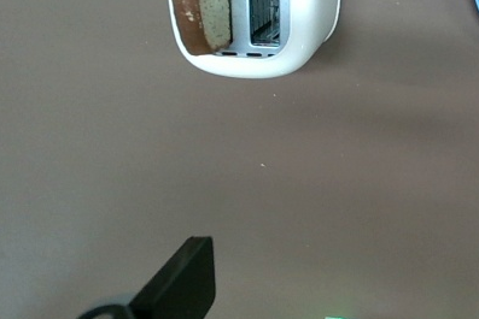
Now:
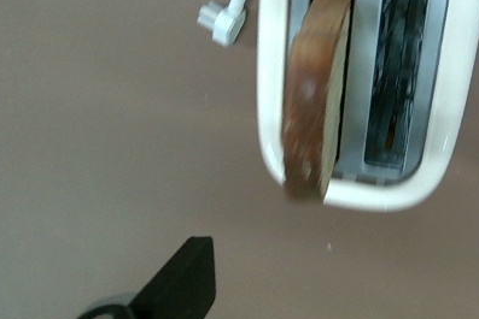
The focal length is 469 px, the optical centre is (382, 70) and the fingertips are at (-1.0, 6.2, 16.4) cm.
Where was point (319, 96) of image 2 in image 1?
out of view
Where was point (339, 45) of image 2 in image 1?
out of view
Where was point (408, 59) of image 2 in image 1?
out of view
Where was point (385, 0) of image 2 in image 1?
out of view
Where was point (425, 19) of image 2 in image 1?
out of view
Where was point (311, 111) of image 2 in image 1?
out of view
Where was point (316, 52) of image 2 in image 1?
out of view
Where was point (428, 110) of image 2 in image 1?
out of view
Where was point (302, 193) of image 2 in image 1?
[191, 38]
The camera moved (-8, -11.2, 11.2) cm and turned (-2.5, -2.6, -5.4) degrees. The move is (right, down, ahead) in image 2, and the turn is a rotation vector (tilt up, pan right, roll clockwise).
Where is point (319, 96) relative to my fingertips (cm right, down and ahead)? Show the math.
In image 1: out of view, so can't triangulate
Estimated depth ~ 20.9 cm
Right of the camera = (x - centre x) * depth / focal length = (319 - 382) * 20.9 / 469 = -2.8 cm
Down from the camera = (y - centre y) * depth / focal length = (96 - 70) * 20.9 / 469 = 1.2 cm
From the fingertips = (right, down, depth) - fingertips = (-2.8, 1.2, 20.9) - (-1.0, 6.2, 16.4) = (-1.8, -5.0, 4.5) cm
Between the fingers? no
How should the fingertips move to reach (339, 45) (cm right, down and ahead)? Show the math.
In image 1: out of view, so can't triangulate
Estimated depth ~ 23.2 cm
Right of the camera = (x - centre x) * depth / focal length = (339 - 382) * 23.2 / 469 = -2.1 cm
Down from the camera = (y - centre y) * depth / focal length = (45 - 70) * 23.2 / 469 = -1.2 cm
From the fingertips = (right, down, depth) - fingertips = (-2.1, -1.2, 23.2) - (-1.0, 6.2, 16.4) = (-1.1, -7.4, 6.8) cm
Between the fingers? no
